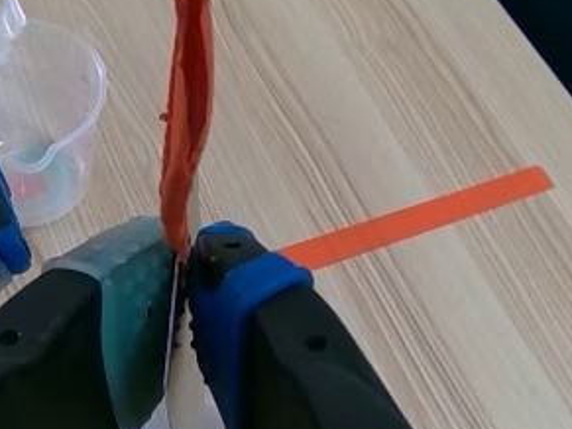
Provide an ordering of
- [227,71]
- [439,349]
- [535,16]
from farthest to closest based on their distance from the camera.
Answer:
1. [535,16]
2. [227,71]
3. [439,349]

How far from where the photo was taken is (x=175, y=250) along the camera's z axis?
0.117 metres

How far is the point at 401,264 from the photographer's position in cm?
47.8

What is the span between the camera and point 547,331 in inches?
18.59

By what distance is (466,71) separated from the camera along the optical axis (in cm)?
57.4

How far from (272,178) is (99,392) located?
39.7 cm

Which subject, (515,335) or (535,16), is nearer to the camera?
(515,335)

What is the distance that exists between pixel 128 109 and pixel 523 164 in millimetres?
272

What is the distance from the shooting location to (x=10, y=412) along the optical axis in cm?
7.8

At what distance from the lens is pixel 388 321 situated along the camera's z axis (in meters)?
0.456

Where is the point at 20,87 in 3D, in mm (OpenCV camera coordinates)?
(-154, -73, 441)

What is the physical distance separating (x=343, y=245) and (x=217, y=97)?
5.28 inches

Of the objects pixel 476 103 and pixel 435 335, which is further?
pixel 476 103

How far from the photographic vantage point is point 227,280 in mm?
103

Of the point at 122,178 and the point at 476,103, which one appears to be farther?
the point at 476,103

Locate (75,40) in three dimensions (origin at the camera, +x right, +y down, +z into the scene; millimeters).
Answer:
(-112, -93, 409)

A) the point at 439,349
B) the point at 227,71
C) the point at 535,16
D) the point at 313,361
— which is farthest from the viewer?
the point at 535,16

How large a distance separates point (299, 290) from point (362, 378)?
0.068 feet

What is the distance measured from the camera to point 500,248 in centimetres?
49.8

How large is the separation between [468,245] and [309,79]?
0.521ft

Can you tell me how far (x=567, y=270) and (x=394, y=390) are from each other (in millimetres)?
150

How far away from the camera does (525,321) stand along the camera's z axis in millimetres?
474

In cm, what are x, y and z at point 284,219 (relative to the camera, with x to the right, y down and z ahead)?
(-0.2, 0.3, 48.0)
